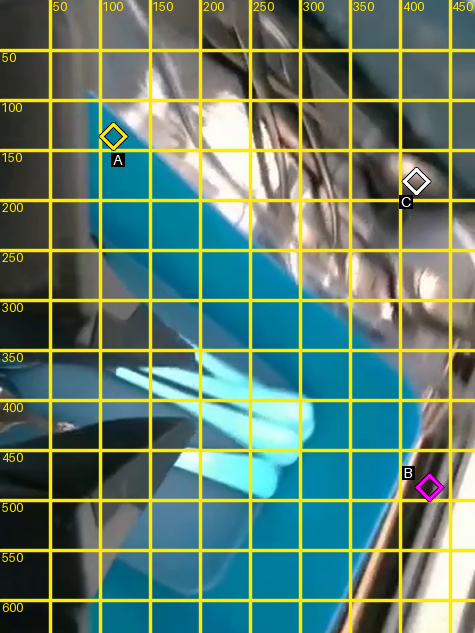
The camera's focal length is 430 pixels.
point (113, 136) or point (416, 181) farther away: Point (416, 181)
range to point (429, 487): 0.240 m
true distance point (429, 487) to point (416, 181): 0.179 m
